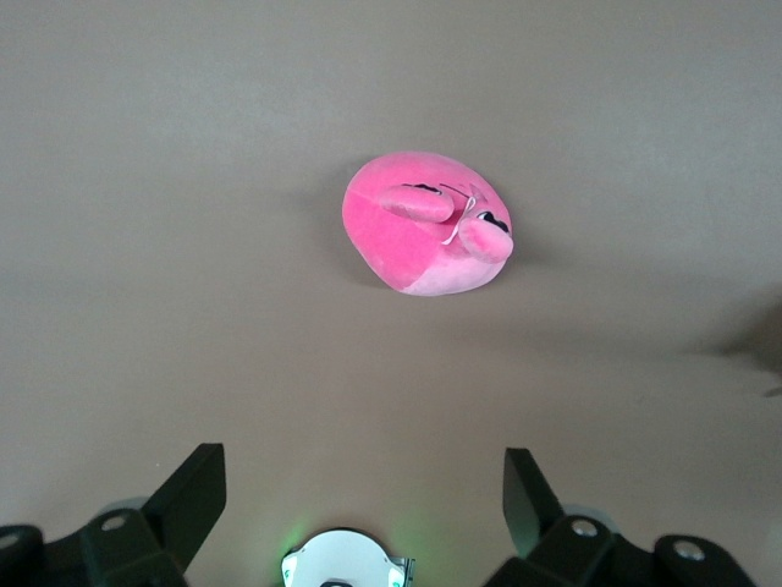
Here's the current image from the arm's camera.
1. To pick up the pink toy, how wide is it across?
5.8 inches
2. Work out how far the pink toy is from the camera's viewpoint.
16.9 inches
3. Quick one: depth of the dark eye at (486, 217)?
16.4 inches
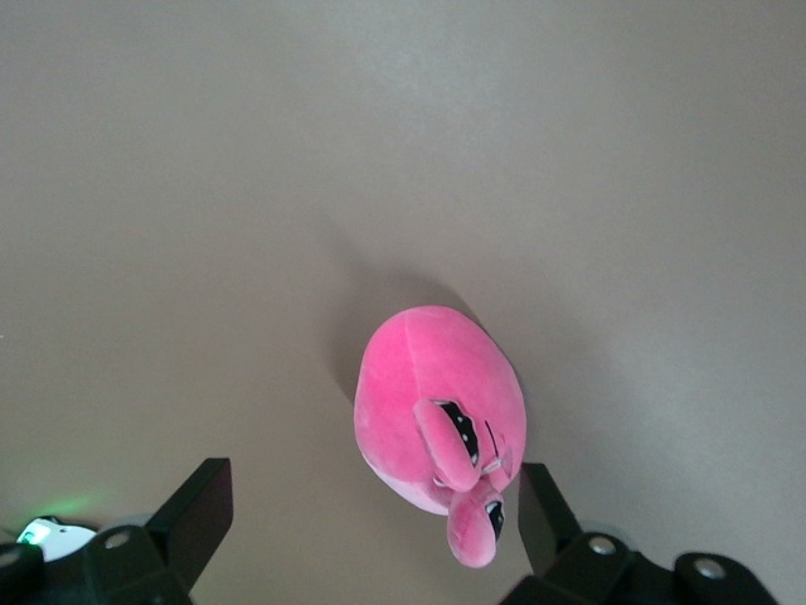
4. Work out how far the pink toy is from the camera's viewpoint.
12.5 inches
